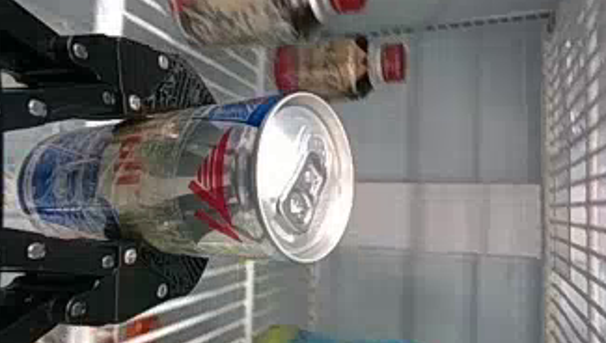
So how far away from us is the spot at pixel <582, 15> in this picture, in centimetres? -> approximately 30.7 cm
Estimate the camera's range to the spot at pixel <517, 224>. (in centimetres) -> approximately 43.9 cm
Is it more than 6 cm from the camera to the spot at pixel <239, 146>? -> yep
Give the depth of the spot at pixel <304, 81> relative to the camera. (in centimetres) -> approximately 40.0 cm
Depth order question: does the spot at pixel <487, 148> come after the spot at pixel <271, 235> going away from the camera? -> yep
What's the distance to the spot at pixel <368, 260> from the camera position, in centimetres? -> approximately 53.0 cm
Measure the spot at pixel <582, 15> to the spot at pixel <517, 224>, straight line. (in centimetres) -> approximately 23.0 cm
How distant is the spot at pixel <368, 260> from the spot at pixel <239, 146>, in centimetres? -> approximately 45.0 cm
